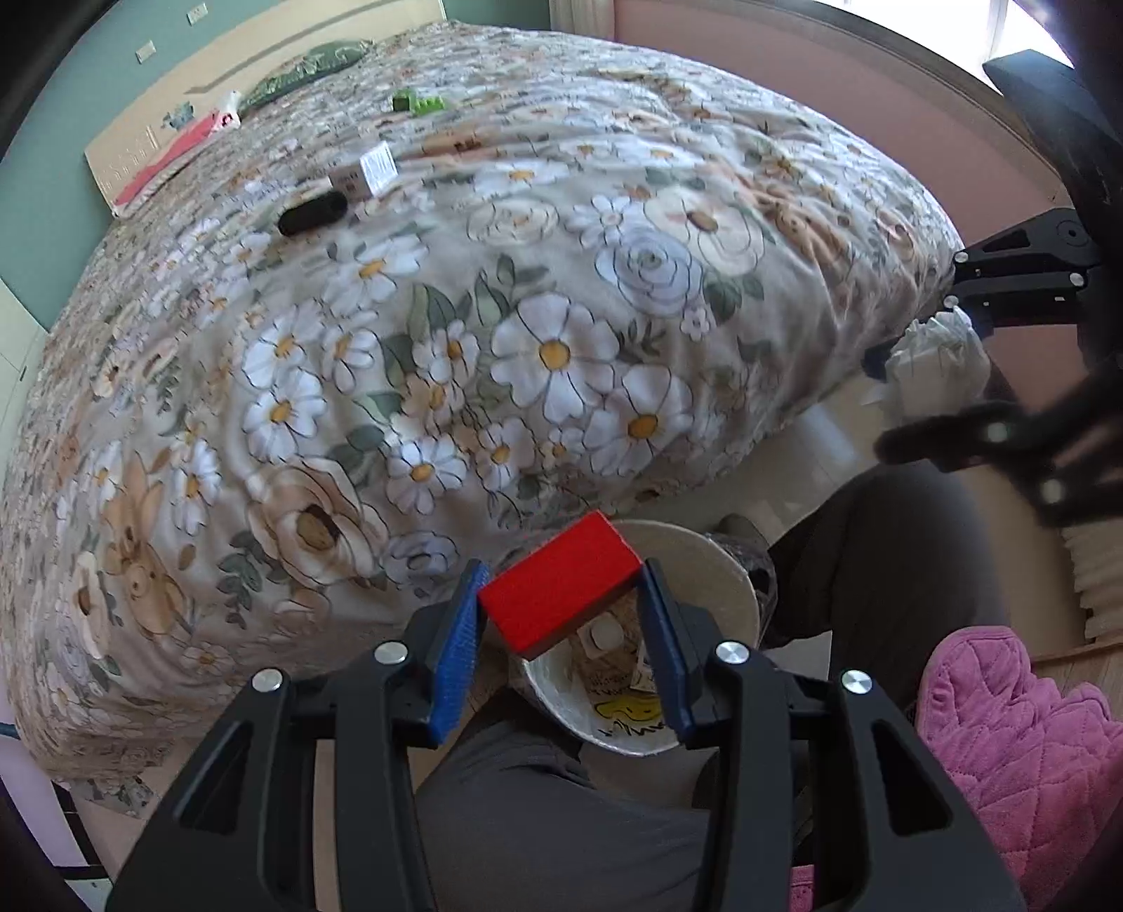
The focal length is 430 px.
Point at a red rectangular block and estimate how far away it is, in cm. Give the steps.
Pixel: (557, 590)
Opposite edges: (497, 631), (625, 542)
Size in pixels = sqrt((625 - 497)**2 + (631 - 542)**2) = 156 px
Physical size ~ 4.0 cm
Depth = focal length * physical size / size in pixels = 430 * 4.0 / 156 = 11.0 cm
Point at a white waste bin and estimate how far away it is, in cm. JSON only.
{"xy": [728, 598], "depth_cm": 44.4}
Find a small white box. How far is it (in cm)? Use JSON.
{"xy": [368, 172], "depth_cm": 30.7}
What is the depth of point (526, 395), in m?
0.24
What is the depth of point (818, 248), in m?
0.28
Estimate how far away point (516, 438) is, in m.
0.25
